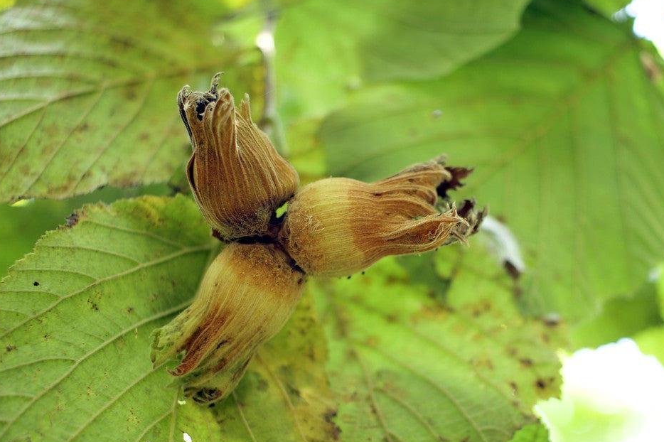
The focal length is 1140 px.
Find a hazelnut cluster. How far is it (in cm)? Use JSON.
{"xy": [284, 240], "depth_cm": 22.3}
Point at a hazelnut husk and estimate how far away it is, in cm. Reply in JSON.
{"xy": [375, 219], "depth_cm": 22.2}
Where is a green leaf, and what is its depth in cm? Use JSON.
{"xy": [544, 151], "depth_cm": 31.5}
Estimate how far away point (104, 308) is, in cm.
22.4
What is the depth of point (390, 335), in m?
0.269
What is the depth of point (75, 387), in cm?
21.6
